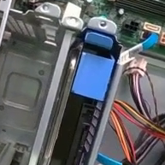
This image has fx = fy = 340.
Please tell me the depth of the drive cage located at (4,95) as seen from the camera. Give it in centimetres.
I'd estimate 35.9 centimetres.
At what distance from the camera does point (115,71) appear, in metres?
Roughly 0.224 metres from the viewpoint.
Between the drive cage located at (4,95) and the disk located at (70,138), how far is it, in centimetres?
About 16.4 centimetres apart.
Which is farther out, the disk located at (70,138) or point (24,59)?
Point (24,59) is deeper.
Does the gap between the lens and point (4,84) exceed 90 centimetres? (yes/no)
no
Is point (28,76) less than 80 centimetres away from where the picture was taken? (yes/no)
yes
